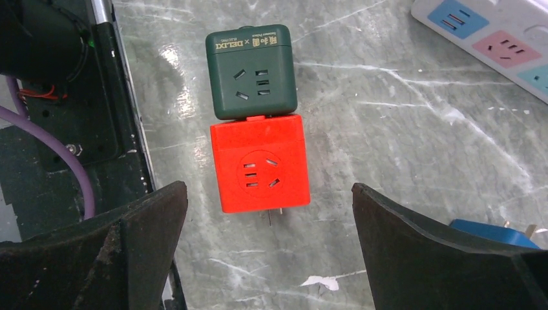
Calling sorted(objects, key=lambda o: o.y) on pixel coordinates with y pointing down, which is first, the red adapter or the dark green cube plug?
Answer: The dark green cube plug.
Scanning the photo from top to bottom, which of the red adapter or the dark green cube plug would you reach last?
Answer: The red adapter.
